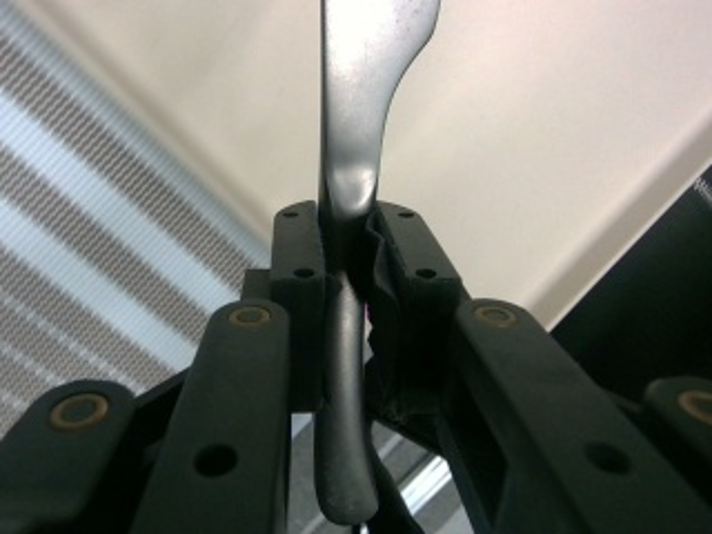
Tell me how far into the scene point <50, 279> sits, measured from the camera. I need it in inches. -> Approximately 5.4 inches
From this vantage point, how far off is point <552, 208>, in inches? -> Approximately 7.8 inches
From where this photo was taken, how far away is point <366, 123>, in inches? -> Approximately 3.8 inches
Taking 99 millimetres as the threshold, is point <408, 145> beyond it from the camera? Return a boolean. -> True
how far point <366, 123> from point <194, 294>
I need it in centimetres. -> Approximately 8.9 centimetres
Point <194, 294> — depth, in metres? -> Approximately 0.155 metres
